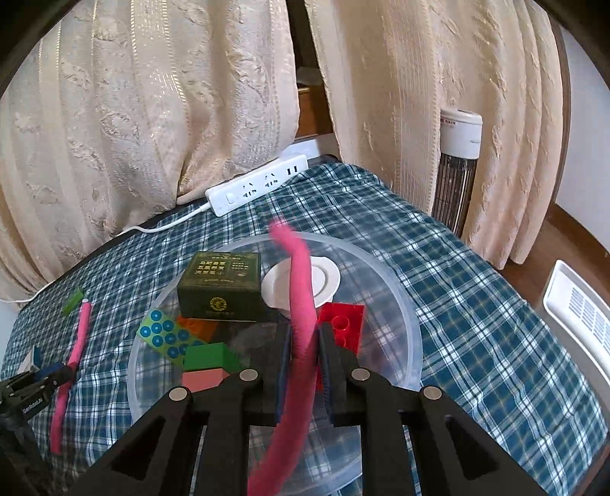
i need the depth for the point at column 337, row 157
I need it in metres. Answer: The camera is 0.476 m from the point at column 337, row 157.
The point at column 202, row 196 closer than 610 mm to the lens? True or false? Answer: True.
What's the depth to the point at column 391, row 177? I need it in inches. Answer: 17.8 in from the camera.
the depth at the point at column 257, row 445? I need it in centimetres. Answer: It's about 12.2 cm away.
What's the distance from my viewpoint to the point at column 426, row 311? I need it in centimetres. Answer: The depth is 17.2 cm.
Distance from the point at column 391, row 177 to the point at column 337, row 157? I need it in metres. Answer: approx 0.127 m
